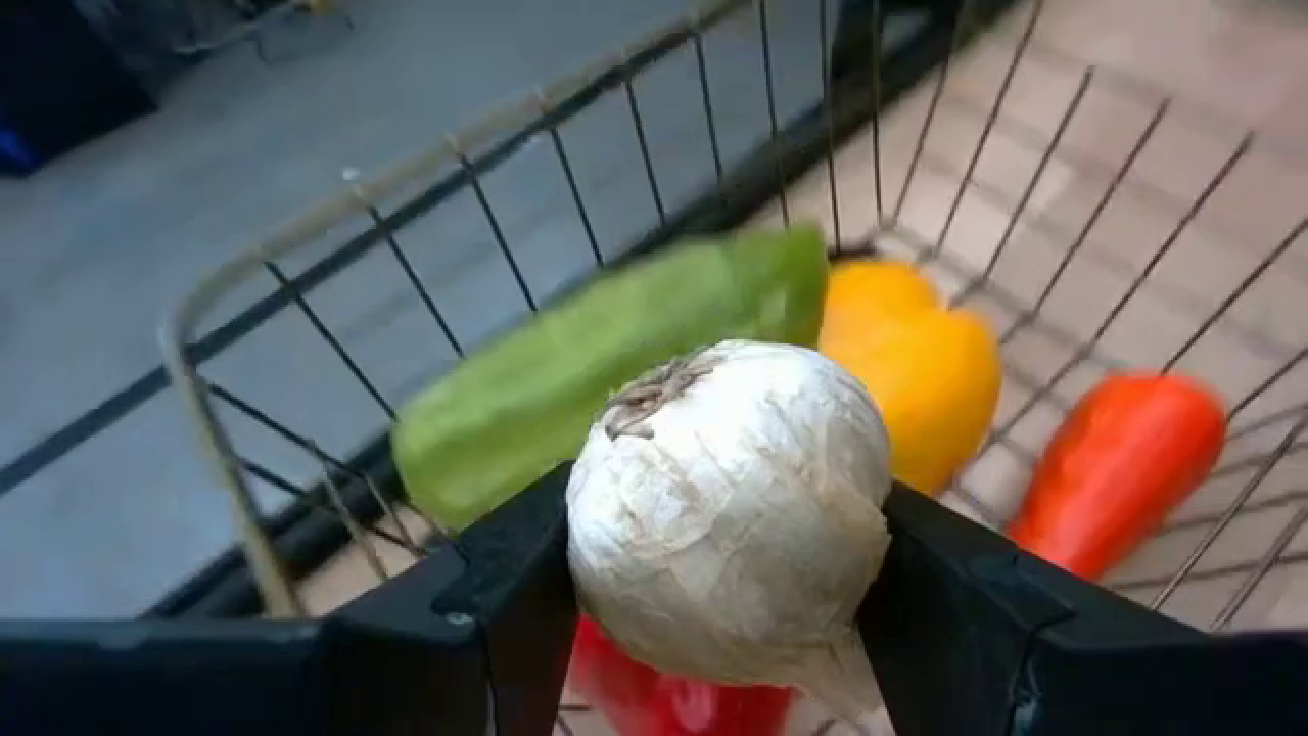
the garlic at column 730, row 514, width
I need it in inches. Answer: About 1.6 in.
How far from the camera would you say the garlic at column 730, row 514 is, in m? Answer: About 0.075 m.
